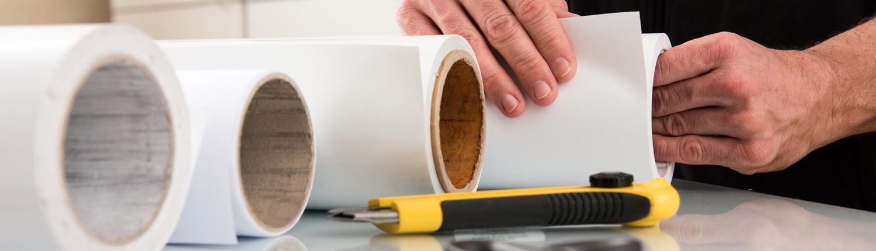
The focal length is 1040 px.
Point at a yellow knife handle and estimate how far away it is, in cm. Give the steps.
Pixel: (534, 207)
Opposite edges: (369, 205), (679, 202)
Apparent size = sqrt((679 - 369)**2 + (205 - 202)**2) = 310 px
Real size ~ 15.3 cm
Distance from the camera = focal length * real size / apparent size = 1040 * 15.3 / 310 = 51.3 cm
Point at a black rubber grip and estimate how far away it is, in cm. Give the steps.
Pixel: (543, 211)
Opposite edges: (443, 214), (650, 205)
Apparent size = sqrt((650 - 443)**2 + (214 - 205)**2) = 207 px
Real size ~ 10.2 cm
Distance from the camera = focal length * real size / apparent size = 1040 * 10.2 / 207 = 51.2 cm
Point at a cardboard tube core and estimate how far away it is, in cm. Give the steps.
Pixel: (117, 151)
Opposite edges: (114, 242), (121, 60)
Apparent size = sqrt((121 - 114)**2 + (242 - 60)**2) = 182 px
Real size ~ 7.8 cm
Distance from the camera = focal length * real size / apparent size = 1040 * 7.8 / 182 = 44.6 cm
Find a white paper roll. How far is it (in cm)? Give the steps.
Pixel: (372, 110)
Opposite edges: (164, 41), (483, 149)
Apparent size = sqrt((483 - 164)**2 + (149 - 41)**2) = 337 px
Real size ~ 19.0 cm
Distance from the camera = focal length * real size / apparent size = 1040 * 19.0 / 337 = 58.6 cm
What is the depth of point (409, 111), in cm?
57.8
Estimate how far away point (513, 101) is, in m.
0.714
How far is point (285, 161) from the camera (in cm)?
55.7
